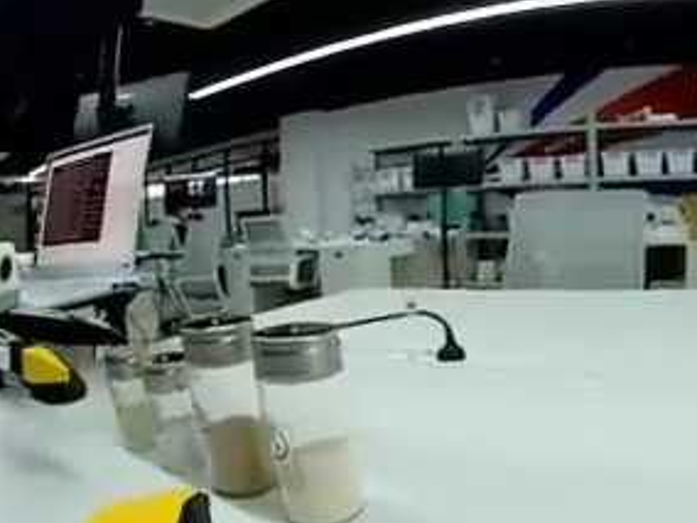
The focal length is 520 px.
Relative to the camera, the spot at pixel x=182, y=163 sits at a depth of 241.7 in.
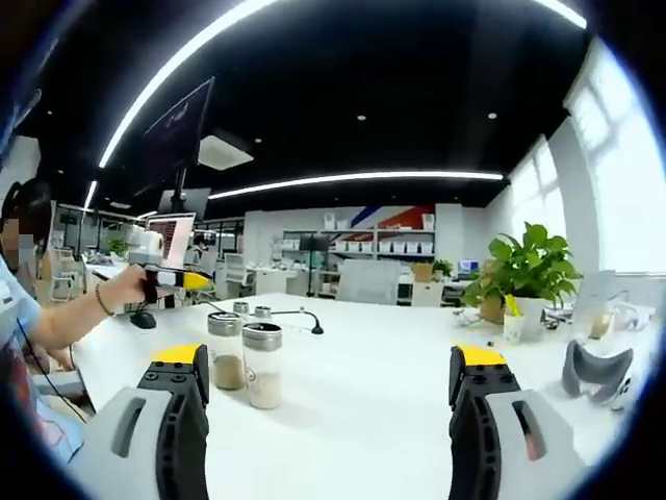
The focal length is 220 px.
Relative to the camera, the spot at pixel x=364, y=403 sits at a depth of 10.8 in.
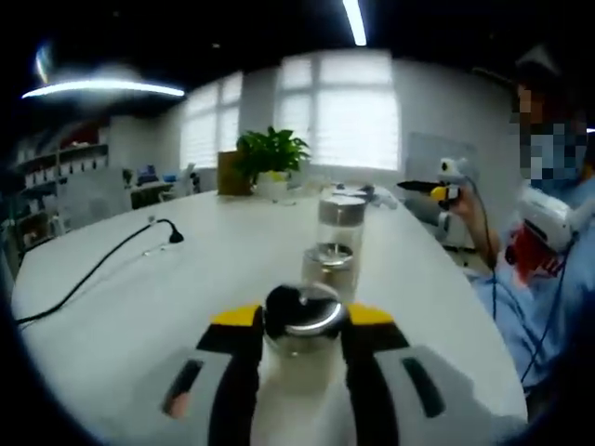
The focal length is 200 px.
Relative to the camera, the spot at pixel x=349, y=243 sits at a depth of 8.4 in.
